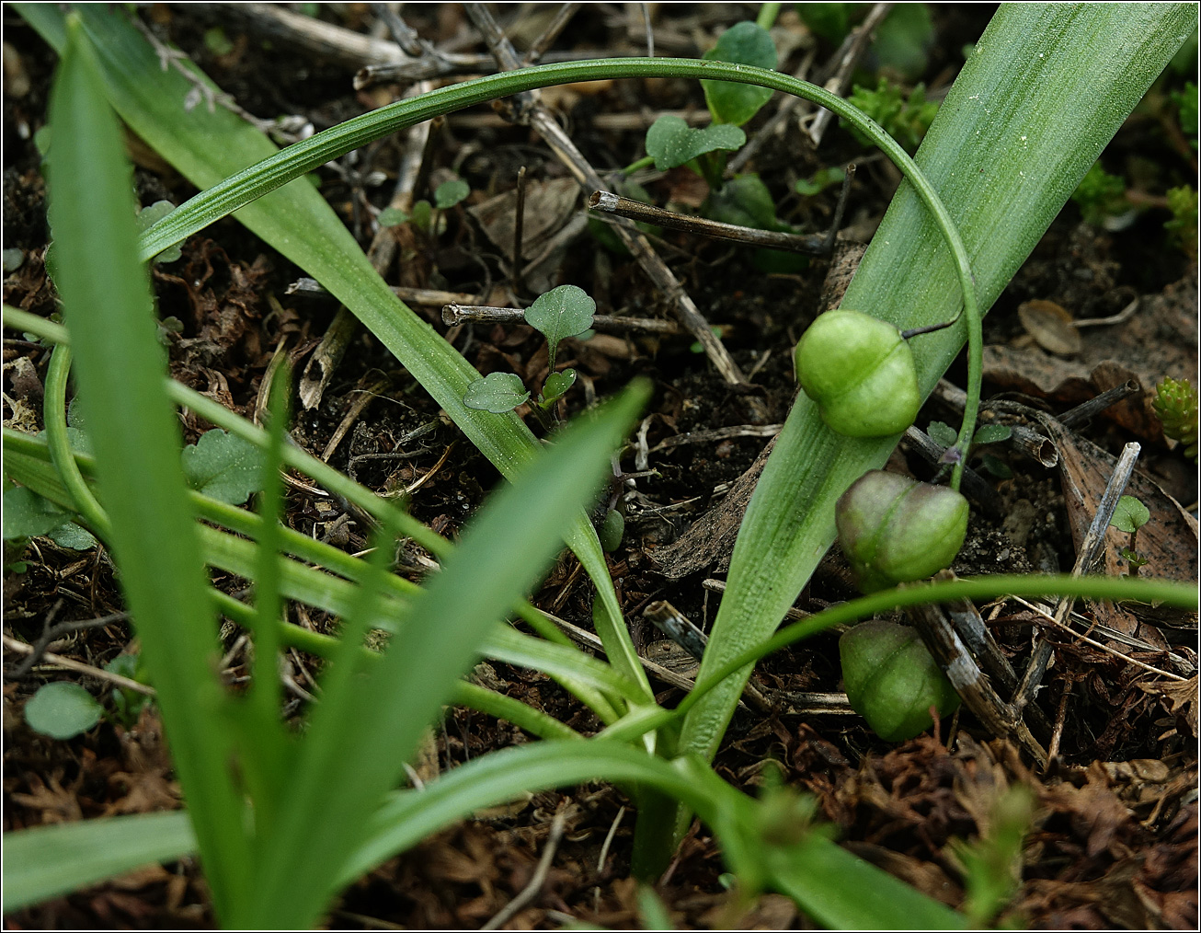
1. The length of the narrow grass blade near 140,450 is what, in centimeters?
around 6.0 cm
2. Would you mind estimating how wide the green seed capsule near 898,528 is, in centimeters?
Best guess: 1.0 cm.
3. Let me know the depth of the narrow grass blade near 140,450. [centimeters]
The camera is 9.5 cm from the narrow grass blade near 140,450.
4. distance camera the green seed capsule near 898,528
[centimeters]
11.3 cm or so.
